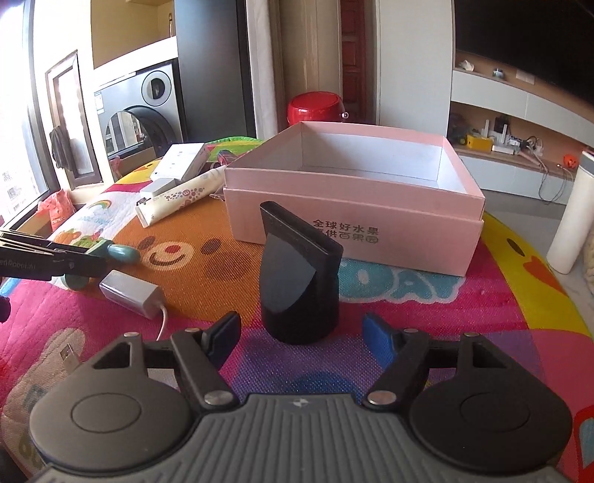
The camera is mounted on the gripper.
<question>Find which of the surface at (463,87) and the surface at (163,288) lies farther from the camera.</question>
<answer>The surface at (463,87).</answer>
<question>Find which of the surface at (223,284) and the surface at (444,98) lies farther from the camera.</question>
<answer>The surface at (444,98).</answer>
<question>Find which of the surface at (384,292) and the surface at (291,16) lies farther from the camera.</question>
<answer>The surface at (291,16).</answer>
